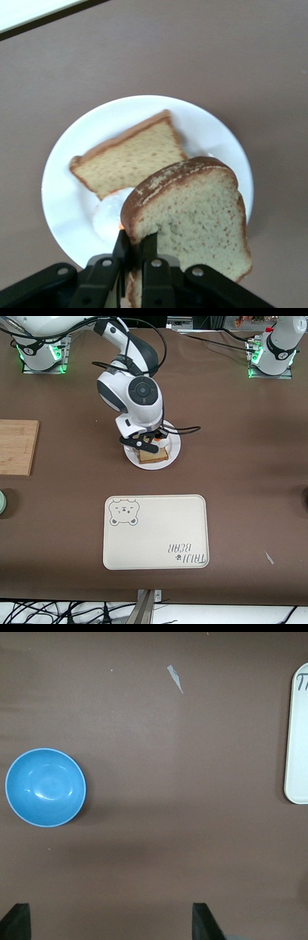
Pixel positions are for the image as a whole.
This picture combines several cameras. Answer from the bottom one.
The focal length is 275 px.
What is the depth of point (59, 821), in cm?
48.7
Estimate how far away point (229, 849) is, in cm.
55.4
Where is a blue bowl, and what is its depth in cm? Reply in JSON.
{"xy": [45, 787], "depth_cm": 50.3}
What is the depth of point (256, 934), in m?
0.59
